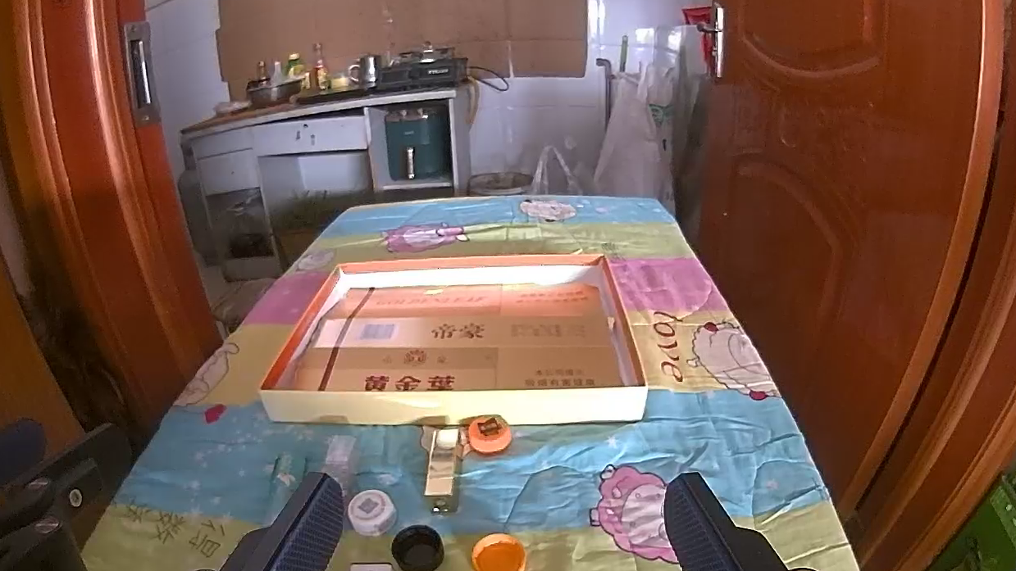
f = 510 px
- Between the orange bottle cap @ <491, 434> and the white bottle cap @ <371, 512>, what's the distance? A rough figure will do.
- 0.10 m.
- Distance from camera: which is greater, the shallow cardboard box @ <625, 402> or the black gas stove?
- The black gas stove.
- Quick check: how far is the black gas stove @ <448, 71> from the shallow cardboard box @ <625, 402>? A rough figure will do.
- 1.62 m.
